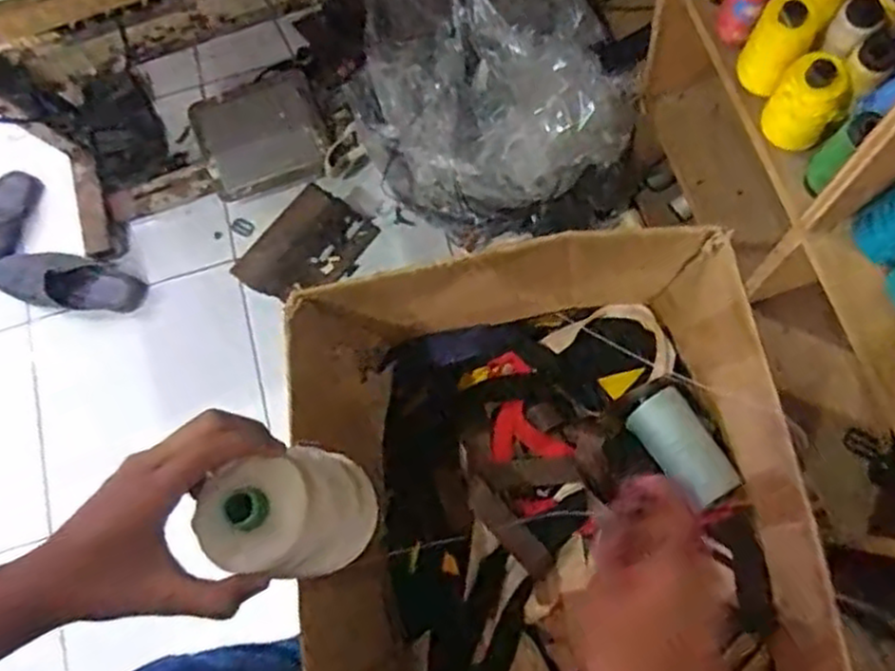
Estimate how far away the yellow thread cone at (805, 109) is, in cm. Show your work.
Endpoints: (838, 57), (776, 149)
Actual span ≈ 10.4 cm
Apparent span = √((838 - 776)² + (149 - 57)²) = 111 px
Focal length ≈ 740 px
Distance = focal length × actual span / apparent span = 740 × 10.4 / 111 = 69.3 cm
